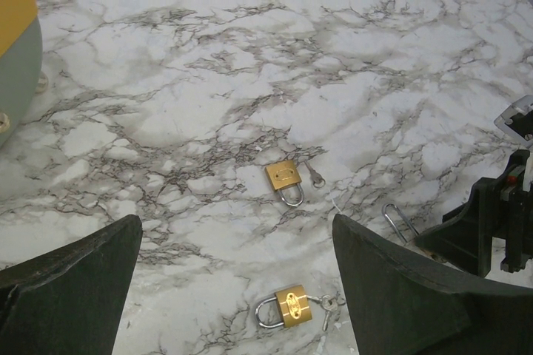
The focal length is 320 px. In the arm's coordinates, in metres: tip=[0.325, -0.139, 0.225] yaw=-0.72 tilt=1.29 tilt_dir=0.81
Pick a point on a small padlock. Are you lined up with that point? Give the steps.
Small padlock: at (291, 297)
Where the gripper would land if it went straight down: (209, 277)
Offset right in the image ≈ 0.087 m
Offset up in the image ≈ -0.020 m
Image right, in the arm's axes = (cos(yaw), sin(yaw)) = (cos(-0.72), sin(-0.72)) = (0.752, -0.659)
Image up, in the arm's axes = (-sin(yaw), cos(yaw)) = (0.659, 0.752)
Move = offset right · image right + offset up · image up = 0.087 · (0.752, -0.659) + (-0.020) · (0.659, 0.752) = (0.052, -0.072) m
Target = tip + move = (0.325, -0.139) + (0.052, -0.072) = (0.377, -0.211) m
Length of the move = √(0.052² + (-0.072)²) = 0.089 m
Lined up (within 0.02 m)? 0.089 ≥ 0.02, so no
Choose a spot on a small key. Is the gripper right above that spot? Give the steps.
Small key: at (317, 179)
Where the gripper would land if it went straight down: (209, 277)
Offset right in the image ≈ 0.128 m
Offset up in the image ≈ 0.122 m
Image right, in the arm's axes = (cos(yaw), sin(yaw)) = (cos(-0.72), sin(-0.72)) = (0.752, -0.659)
Image up, in the arm's axes = (-sin(yaw), cos(yaw)) = (0.659, 0.752)
Move = offset right · image right + offset up · image up = 0.128 · (0.752, -0.659) + 0.122 · (0.659, 0.752) = (0.177, 0.007) m
Target = tip + move = (0.325, -0.139) + (0.177, 0.007) = (0.502, -0.132) m
Length of the move = √(0.177² + 0.007²) = 0.177 m
Lined up (within 0.02 m)? 0.177 ≥ 0.02, so no
